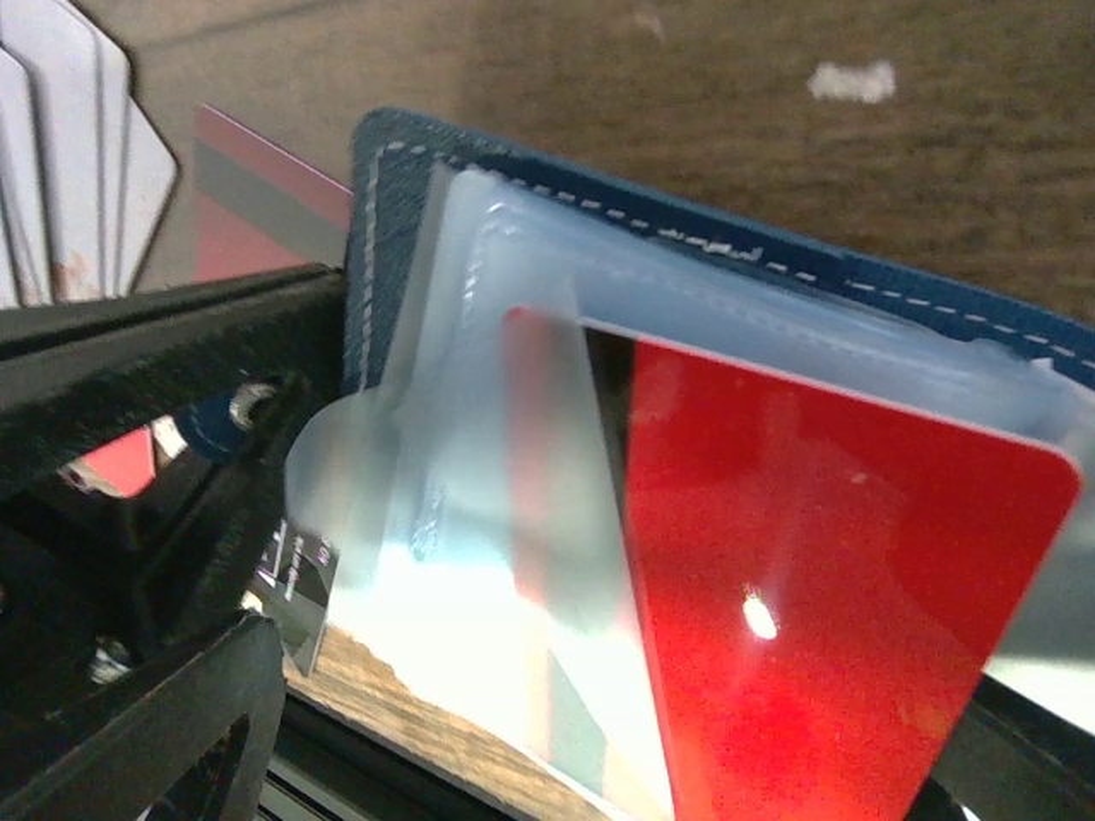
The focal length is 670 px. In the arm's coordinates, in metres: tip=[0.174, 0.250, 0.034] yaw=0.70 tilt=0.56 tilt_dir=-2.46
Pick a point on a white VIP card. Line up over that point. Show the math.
White VIP card: at (52, 41)
Where the gripper would land: (555, 651)
Error right in the image ~ -0.143 m
Error up in the image ~ 0.084 m
Image right, in the arm's axes = (cos(yaw), sin(yaw)) = (cos(0.70), sin(0.70)) = (0.765, 0.644)
Image up, in the arm's axes = (-sin(yaw), cos(yaw)) = (-0.644, 0.765)
Move = error right * image right + error up * image up = -0.143 * (0.765, 0.644) + 0.084 * (-0.644, 0.765) = (-0.163, -0.028) m
Goal = tip + move = (0.174, 0.250) + (-0.163, -0.028) = (0.011, 0.222) m
Length of the move = sqrt((-0.163)**2 + (-0.028)**2) = 0.165 m
Already lined up (within 0.02 m)? 0.165 >= 0.02, so no
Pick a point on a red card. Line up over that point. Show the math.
Red card: at (839, 548)
Where the gripper would land: (555, 651)
Error right in the image ~ 0.033 m
Error up in the image ~ 0.031 m
Image right, in the arm's axes = (cos(yaw), sin(yaw)) = (cos(0.70), sin(0.70)) = (0.765, 0.644)
Image up, in the arm's axes = (-sin(yaw), cos(yaw)) = (-0.644, 0.765)
Move = error right * image right + error up * image up = 0.033 * (0.765, 0.644) + 0.031 * (-0.644, 0.765) = (0.005, 0.045) m
Goal = tip + move = (0.174, 0.250) + (0.005, 0.045) = (0.179, 0.295) m
Length of the move = sqrt(0.005**2 + 0.045**2) = 0.045 m
Already lined up (within 0.02 m)? 0.045 >= 0.02, so no
